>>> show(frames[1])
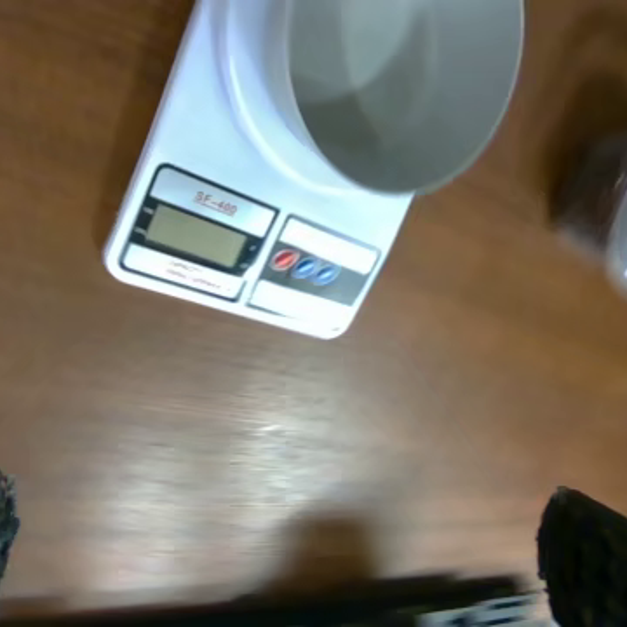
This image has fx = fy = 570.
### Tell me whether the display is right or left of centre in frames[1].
Left.

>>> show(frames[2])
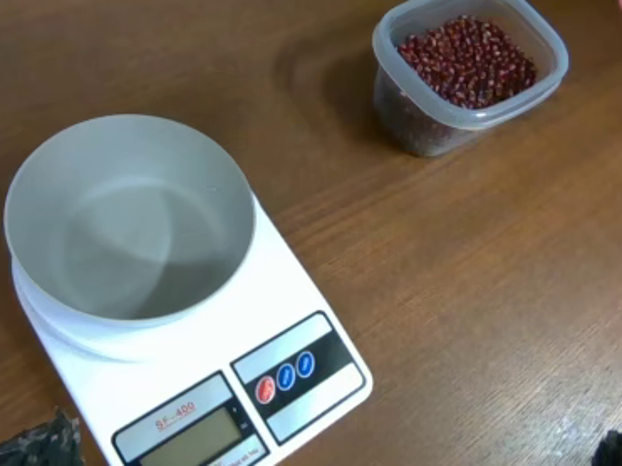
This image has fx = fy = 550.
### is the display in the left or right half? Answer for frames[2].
Left.

